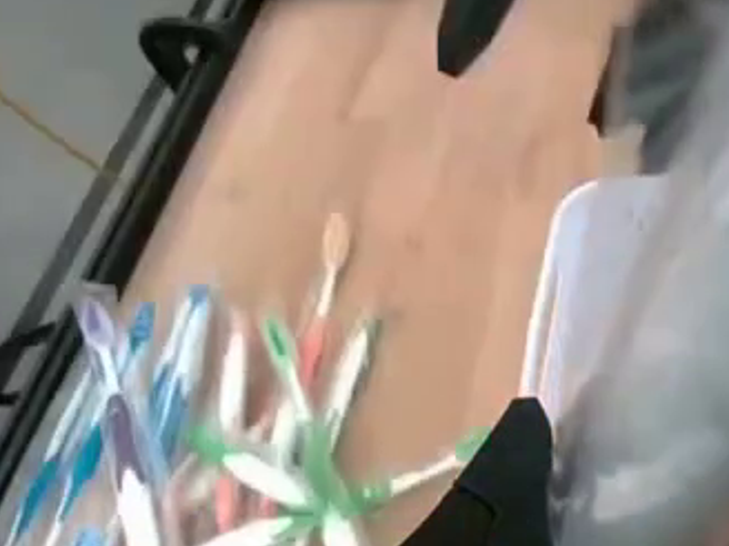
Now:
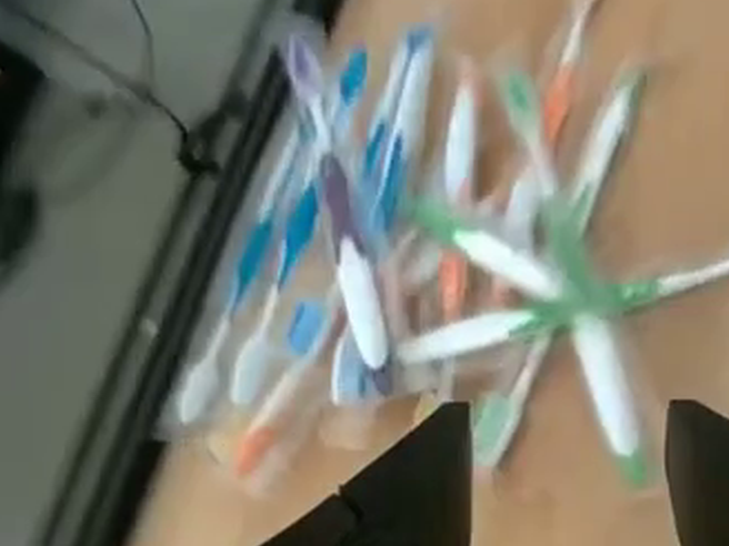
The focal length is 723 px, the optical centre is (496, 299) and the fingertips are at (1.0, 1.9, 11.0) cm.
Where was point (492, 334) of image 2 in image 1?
[256, 540]
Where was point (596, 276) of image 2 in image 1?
[341, 484]
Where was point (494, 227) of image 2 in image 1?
[260, 449]
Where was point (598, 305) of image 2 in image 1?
[342, 508]
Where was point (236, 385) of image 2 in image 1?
out of view
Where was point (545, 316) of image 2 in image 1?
[302, 520]
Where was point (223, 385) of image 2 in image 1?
out of view
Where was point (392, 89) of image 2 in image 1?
[175, 337]
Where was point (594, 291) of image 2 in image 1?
[339, 497]
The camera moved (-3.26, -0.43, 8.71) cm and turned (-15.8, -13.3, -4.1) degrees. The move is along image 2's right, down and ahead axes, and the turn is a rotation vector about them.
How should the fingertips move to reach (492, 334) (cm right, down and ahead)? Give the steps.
Same point in image 1: (256, 540)
Lens distortion: small
Without the rotation = (256, 540) rotated by (15.8, 13.3, 4.1) degrees = (431, 315)
Parallax in x = 431 - 492 = -61 px
Pixels from centre = 431 - 496 = -65 px
Depth = (focal length · move right - pixels from centre · move ahead) / parallax = (723 · (-3.26) - (-65) · 8.71) / (-61) = (-2356.98 - (-566.15)) / (-61) = -1790.83 / (-61) = 29.4 cm
Right of the camera = (x - centre x) · depth / focal length = (492 - 496) · 29.4 / 723 = -0.2 cm
Down from the camera = (y - centre y) · depth / focal length = (334 - 299) · 29.4 / 723 = 1.4 cm
Offset = (right, down, depth) - fingertips = (-0.2, 1.4, 29.4) - (1.0, 1.9, 11.0) = (-1.2, -0.5, 18.4) cm
Between the fingers? no
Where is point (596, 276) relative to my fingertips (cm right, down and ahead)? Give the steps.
Same point in image 1: (341, 484)
Lens distortion: small
Without the rotation = (341, 484) rotated by (15.8, 13.3, 4.1) degrees = (509, 273)
Parallax in x = 509 - 596 = -87 px
Pixels from centre = 509 - 496 = 13 px
Depth = (focal length · move right - pixels from centre · move ahead) / parallax = (723 · (-3.26) - 13 · 8.71) / (-87) = (-2356.98 - 113.23) / (-87) = -2470.21 / (-87) = 28.4 cm
Right of the camera = (x - centre x) · depth / focal length = (596 - 496) · 28.4 / 723 = 3.9 cm
Down from the camera = (y - centre y) · depth / focal length = (276 - 299) · 28.4 / 723 = -0.9 cm
Offset = (right, down, depth) - fingertips = (3.9, -0.9, 28.4) - (1.0, 1.9, 11.0) = (2.9, -2.8, 17.4) cm
Between the fingers? no
